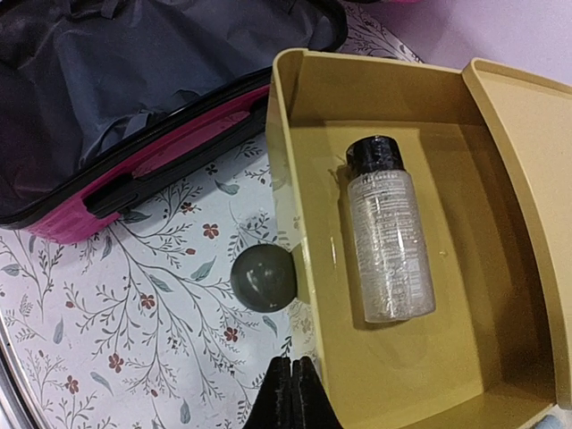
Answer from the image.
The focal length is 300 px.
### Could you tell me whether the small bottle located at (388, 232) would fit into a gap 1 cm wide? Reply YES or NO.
NO

